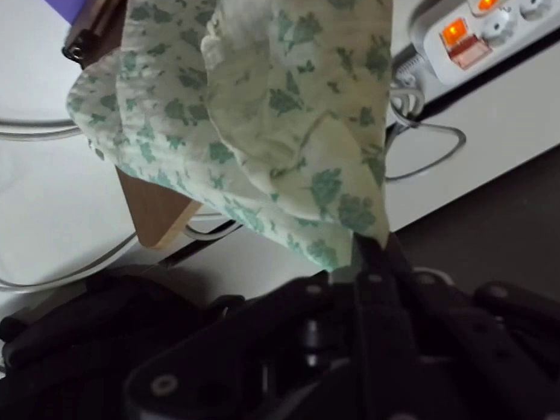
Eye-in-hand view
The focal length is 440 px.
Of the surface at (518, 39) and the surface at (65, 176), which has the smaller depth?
The surface at (518, 39)

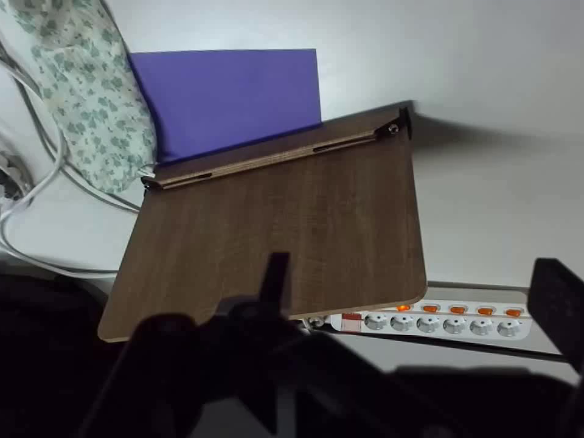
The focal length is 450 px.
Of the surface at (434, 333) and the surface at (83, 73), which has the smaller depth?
The surface at (83, 73)

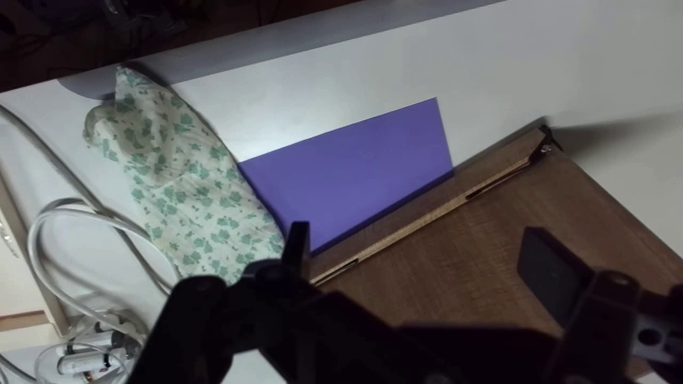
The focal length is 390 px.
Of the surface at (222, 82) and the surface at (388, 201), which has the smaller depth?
The surface at (222, 82)

